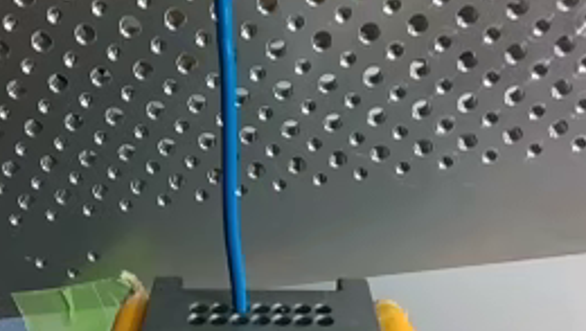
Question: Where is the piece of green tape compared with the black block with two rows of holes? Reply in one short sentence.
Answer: The green tape is to the left of the black block.

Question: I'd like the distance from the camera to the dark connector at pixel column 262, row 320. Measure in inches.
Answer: Approximately 4.6 inches.

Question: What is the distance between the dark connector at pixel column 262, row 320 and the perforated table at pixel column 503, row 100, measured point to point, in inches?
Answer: Approximately 9.0 inches.

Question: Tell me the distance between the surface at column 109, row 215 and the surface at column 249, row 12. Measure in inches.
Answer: Approximately 5.1 inches.

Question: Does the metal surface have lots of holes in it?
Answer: Yes, it does.

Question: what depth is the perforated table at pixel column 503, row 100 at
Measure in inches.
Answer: Approximately 12.4 inches.

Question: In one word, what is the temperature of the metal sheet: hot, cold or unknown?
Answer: Unknown

